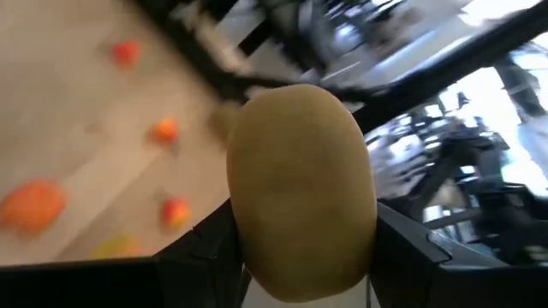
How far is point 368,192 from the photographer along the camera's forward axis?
0.082 m

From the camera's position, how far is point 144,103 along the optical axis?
1.256ft

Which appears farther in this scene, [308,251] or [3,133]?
[3,133]

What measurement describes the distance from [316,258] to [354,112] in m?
0.416

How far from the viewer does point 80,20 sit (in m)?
0.366

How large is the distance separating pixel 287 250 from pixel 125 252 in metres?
0.219

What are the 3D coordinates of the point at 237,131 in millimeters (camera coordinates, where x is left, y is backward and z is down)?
(12, -85, -8)

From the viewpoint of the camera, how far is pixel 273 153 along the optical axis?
3.12 inches

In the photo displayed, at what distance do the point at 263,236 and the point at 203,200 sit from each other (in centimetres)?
32.3

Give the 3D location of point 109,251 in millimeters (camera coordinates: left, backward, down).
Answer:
(146, -240, 83)

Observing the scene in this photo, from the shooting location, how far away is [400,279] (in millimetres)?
71

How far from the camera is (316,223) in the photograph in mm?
78

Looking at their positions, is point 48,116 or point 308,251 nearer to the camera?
point 308,251

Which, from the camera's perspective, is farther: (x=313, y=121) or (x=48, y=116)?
(x=48, y=116)

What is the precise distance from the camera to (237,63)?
60.1 cm

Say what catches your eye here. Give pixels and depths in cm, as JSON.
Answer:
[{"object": "brown-green oval fruit", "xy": [299, 188], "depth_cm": 7.8}]

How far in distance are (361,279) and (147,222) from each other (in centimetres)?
28.9

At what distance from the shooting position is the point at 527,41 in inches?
13.72
